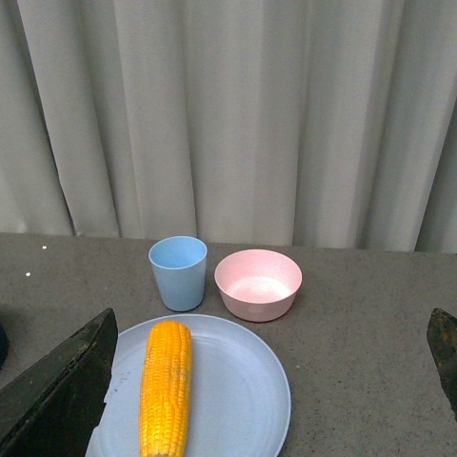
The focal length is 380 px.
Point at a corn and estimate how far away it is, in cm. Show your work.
Position in the image: (168, 386)
Endpoints: (141, 387), (191, 390)
Size in the image = sqrt((191 - 141)^2 + (390 - 387)^2) = 50 px
Physical size: about 4.9 cm
Distance = focal length * physical size / size in the image = 380 * 4.9 / 50 = 37.2 cm
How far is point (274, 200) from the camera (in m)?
0.63
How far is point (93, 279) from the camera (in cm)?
58.9
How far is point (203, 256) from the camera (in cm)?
49.3
